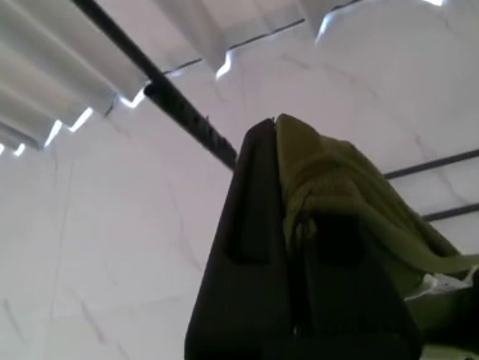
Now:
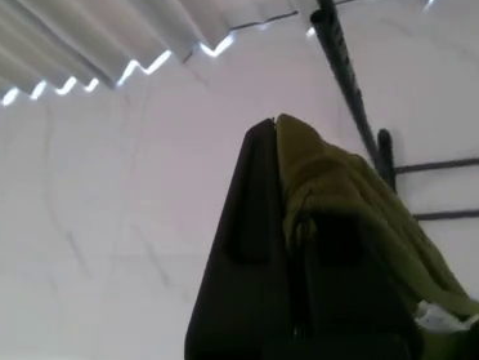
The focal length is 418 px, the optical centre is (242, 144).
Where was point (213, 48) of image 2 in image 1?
[131, 100]
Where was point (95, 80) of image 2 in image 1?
[22, 145]
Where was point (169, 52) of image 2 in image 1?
[90, 108]
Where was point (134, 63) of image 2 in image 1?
[59, 123]
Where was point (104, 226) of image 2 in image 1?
[40, 291]
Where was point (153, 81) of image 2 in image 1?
[79, 139]
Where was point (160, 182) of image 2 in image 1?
[90, 239]
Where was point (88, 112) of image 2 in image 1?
[17, 179]
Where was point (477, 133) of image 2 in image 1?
[369, 154]
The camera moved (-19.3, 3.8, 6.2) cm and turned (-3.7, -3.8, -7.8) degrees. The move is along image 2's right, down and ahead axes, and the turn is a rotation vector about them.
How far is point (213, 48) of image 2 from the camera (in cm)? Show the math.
In image 1: (131, 100)
Lens distortion: small
Without the rotation = (131, 100) rotated by (3.7, 3.8, 7.8) degrees = (168, 61)
Disparity in x = 168 − 213 = -45 px
Pixels from centre = 168 − 242 = -74 px
Depth = (focal length × move right − pixels from centre × move ahead) ÷ disparity = (418 × (-19.3) − (-74) × 6.2) ÷ (-45) = (-8067.4 − (-458.8)) ÷ (-45) = -7608.6 ÷ (-45) = 169.1 cm
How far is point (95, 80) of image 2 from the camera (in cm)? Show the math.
In image 1: (22, 145)
Lens distortion: small
Without the rotation = (22, 145) rotated by (3.7, 3.8, 7.8) degrees = (59, 91)
Disparity in x = 59 − 95 = -36 px
Pixels from centre = 59 − 242 = -183 px
Depth = (focal length × move right − pixels from centre × move ahead) ÷ disparity = (418 × (-19.3) − (-183) × 6.2) ÷ (-36) = (-8067.4 − (-1134.6)) ÷ (-36) = -6932.8 ÷ (-36) = 192.6 cm
